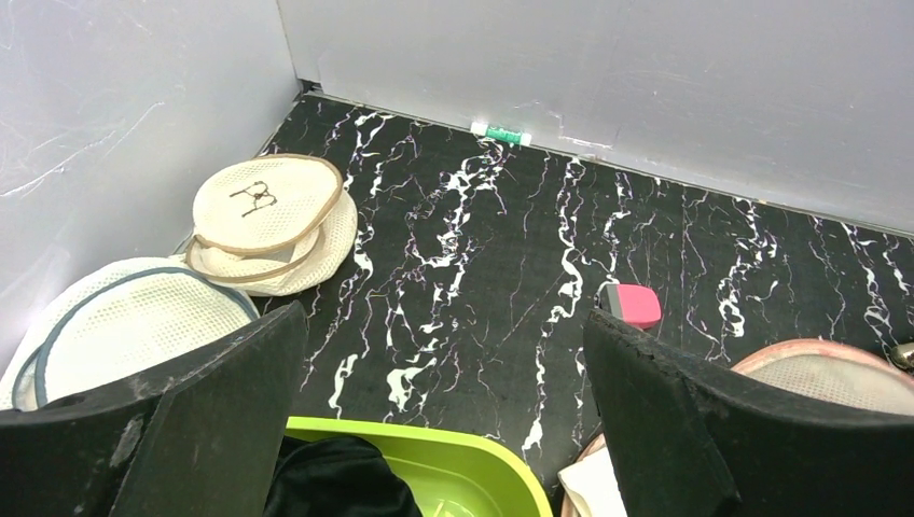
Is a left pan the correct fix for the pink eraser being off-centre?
No.

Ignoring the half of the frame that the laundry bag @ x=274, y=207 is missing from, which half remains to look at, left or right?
Left.

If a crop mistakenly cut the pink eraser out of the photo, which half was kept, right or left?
Left.

